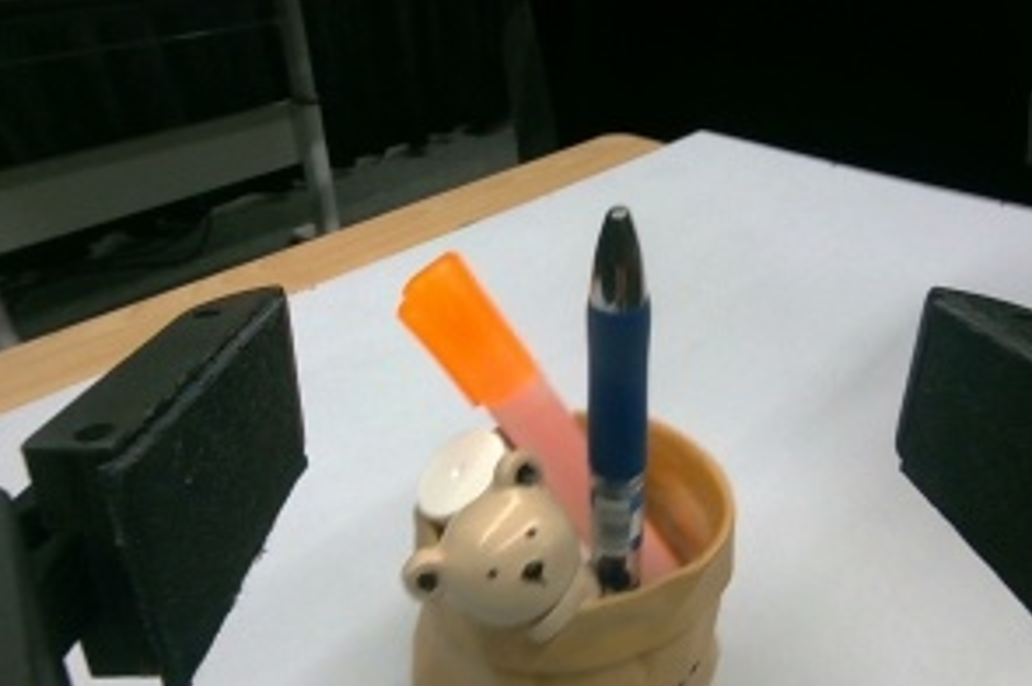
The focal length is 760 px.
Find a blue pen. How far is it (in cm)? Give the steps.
Location: (617, 400)
Opposite edges: (589, 399), (645, 399)
Span in pixels = 645 - 589 = 56 px
True span ≈ 1.0 cm
Depth = focal length * true span / span in pixels = 760 * 1.0 / 56 = 13.6 cm
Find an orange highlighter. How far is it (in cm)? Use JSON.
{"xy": [502, 365], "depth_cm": 18.2}
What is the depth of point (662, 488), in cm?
21.2
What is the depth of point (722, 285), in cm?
43.8
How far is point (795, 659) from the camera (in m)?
0.24
